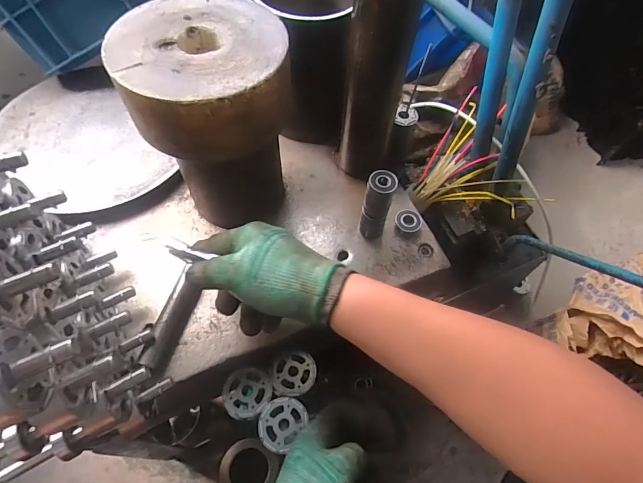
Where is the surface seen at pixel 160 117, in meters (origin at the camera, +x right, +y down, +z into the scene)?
(-0.124, -0.097, 0.310)

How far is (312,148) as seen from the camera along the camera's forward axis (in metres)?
0.562

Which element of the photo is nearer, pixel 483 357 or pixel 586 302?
pixel 483 357

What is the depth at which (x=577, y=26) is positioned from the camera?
128.8 centimetres

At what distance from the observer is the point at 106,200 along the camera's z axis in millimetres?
487

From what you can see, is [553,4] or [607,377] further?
[553,4]

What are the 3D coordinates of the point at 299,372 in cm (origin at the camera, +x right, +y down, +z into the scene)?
(-2.4, 14.8, 45.8)

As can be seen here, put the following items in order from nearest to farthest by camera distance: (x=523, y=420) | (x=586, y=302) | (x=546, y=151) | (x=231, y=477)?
(x=523, y=420), (x=231, y=477), (x=586, y=302), (x=546, y=151)

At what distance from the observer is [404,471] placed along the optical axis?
29.95 inches

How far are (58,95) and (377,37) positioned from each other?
1.546ft

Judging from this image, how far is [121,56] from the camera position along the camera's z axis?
1.036ft

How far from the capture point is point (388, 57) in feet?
1.258

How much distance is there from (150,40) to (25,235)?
0.596 ft

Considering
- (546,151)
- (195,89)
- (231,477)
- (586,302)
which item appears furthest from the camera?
(546,151)

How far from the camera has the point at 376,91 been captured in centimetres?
41.8

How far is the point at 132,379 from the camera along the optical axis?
0.328m

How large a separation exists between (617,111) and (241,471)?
4.360 feet

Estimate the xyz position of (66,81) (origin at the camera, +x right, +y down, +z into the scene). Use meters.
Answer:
(-0.369, -0.234, 0.587)

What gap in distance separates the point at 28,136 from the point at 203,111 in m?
0.373

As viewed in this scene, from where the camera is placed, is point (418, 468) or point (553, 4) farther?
point (418, 468)

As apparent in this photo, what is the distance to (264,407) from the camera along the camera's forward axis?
43.4 cm

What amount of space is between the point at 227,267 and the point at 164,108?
131 mm

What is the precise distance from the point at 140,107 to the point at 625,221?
1243 millimetres
